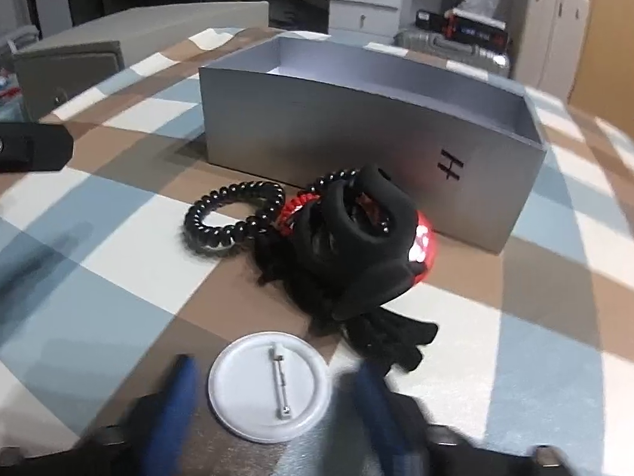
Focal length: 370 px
The white round pin badge seen at 269,394 is approximately 4 centimetres in width.
A string stretched from the white round pin badge seen at 269,394 to the open grey box seen at 365,114 would measure 13 centimetres.
